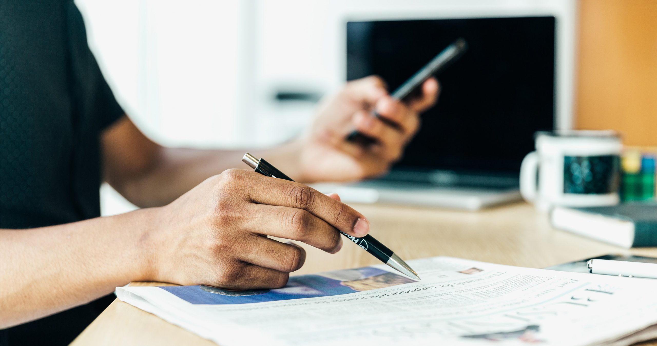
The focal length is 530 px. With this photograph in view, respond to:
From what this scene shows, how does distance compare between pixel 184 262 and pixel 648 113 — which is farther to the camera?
pixel 648 113

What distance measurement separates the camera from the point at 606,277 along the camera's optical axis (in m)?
0.44

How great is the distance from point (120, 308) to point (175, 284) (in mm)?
68

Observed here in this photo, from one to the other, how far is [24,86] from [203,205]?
0.46 meters

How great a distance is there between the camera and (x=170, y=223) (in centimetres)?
47

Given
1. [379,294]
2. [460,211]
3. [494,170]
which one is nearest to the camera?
[379,294]

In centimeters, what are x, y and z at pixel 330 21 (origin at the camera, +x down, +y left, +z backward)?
(-73, -1, -254)

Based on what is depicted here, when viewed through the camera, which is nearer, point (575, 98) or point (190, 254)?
point (190, 254)

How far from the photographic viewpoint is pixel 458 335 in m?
0.32

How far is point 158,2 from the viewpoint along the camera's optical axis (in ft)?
7.38

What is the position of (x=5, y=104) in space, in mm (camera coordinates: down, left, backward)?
(-93, 440, -720)

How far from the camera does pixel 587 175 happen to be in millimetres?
855

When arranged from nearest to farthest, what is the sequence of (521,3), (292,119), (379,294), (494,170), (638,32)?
(379,294) < (494,170) < (638,32) < (521,3) < (292,119)

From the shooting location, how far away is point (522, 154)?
117 cm

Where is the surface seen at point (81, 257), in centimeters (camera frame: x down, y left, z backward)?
(8, 22, -48)

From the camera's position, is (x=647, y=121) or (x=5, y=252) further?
(x=647, y=121)

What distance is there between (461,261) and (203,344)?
0.98 ft

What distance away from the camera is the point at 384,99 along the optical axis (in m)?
0.97

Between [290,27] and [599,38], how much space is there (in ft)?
4.66

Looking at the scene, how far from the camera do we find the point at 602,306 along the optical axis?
1.20ft

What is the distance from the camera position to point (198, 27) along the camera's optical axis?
249 centimetres

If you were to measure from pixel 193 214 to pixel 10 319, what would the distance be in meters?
0.21

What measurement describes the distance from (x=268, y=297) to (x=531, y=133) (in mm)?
917
